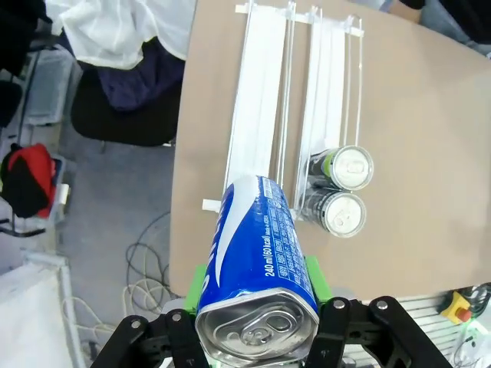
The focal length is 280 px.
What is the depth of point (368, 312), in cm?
9.9
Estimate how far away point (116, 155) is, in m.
1.325
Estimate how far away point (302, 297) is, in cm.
10.1
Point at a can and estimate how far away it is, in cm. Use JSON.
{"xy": [345, 168], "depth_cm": 31.8}
